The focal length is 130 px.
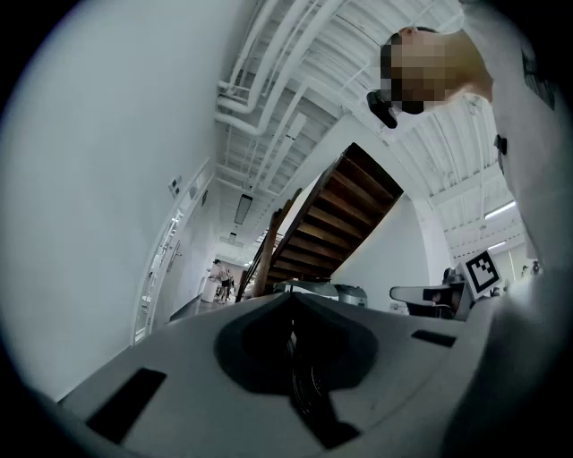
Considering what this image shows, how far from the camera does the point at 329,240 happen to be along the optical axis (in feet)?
6.716

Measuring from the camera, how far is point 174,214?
103.6cm

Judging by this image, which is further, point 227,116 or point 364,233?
point 364,233

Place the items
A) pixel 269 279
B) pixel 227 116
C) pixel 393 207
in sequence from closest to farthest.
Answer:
pixel 227 116, pixel 393 207, pixel 269 279

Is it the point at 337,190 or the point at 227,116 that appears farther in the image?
the point at 337,190

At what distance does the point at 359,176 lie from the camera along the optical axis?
5.153ft

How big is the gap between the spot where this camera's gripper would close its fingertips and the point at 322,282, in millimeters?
1318

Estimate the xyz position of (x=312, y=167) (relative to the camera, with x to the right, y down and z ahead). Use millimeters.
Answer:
(290, -765, 1584)

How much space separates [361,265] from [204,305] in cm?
396.9

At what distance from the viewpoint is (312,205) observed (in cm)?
166.0

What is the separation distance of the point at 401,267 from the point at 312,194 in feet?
4.999

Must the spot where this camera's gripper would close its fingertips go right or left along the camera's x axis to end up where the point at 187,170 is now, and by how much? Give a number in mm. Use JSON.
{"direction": "left", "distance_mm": 955}

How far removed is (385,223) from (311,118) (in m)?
1.818

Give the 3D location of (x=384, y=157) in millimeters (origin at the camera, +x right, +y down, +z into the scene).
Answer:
(1074, -801, 1227)

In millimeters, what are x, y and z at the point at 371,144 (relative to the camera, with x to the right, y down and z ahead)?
(859, -885, 1146)

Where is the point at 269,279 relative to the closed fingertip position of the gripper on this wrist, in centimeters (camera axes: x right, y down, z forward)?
(-36.6, 91.4, 236.5)

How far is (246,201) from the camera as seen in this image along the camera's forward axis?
228.4cm

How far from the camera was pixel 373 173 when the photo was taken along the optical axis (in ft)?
5.207

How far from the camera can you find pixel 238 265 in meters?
4.656

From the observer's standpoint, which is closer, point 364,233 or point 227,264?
point 364,233

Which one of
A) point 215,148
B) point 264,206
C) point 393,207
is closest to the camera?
point 215,148

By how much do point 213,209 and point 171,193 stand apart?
1.843 m

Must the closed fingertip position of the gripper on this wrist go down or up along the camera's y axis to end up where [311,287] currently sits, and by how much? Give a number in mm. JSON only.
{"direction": "down", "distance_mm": 494}

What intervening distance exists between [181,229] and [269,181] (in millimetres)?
1278

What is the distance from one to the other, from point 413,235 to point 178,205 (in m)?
2.758

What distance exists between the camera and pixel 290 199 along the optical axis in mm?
2196

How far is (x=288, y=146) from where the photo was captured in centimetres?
132.7
